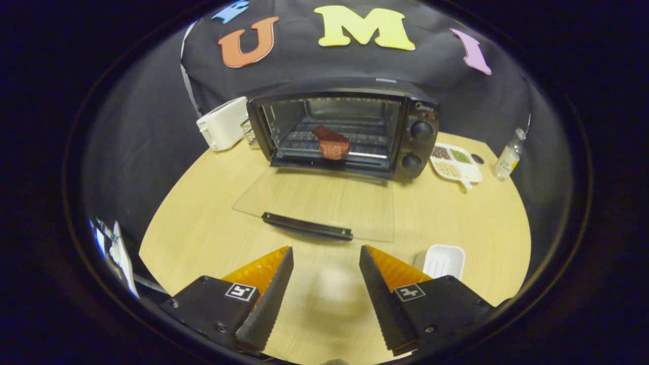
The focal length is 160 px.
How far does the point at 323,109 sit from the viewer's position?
0.457 metres

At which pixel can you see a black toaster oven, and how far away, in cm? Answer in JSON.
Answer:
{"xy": [418, 126], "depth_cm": 20.9}

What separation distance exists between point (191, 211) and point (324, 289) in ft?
1.276

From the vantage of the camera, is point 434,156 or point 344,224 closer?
point 344,224

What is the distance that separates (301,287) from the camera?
186 millimetres

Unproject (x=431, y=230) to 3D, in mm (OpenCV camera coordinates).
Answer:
(179, 91, 233)

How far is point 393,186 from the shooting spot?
0.323 m

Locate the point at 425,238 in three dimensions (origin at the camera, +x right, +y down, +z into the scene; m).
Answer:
(0.161, 0.102, 0.223)

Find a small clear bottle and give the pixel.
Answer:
[509,156]

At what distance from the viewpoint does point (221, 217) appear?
29.1 centimetres

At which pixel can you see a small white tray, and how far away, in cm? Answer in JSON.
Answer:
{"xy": [443, 261], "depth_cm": 17.4}

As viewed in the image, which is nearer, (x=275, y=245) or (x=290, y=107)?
(x=275, y=245)

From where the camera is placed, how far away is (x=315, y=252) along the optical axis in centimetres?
23.1

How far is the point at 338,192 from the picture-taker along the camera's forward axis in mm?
323

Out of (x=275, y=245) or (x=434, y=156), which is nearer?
(x=275, y=245)

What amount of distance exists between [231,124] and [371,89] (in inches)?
19.69

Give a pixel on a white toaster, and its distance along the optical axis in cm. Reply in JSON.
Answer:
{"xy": [223, 124], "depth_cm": 43.1}

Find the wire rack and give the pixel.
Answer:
[365,139]

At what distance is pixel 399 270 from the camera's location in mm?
94

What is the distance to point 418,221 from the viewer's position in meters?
0.251

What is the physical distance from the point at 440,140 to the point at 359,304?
563 millimetres

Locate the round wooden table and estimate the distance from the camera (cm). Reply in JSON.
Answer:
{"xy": [203, 223], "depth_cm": 27.9}

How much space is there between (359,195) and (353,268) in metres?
0.159
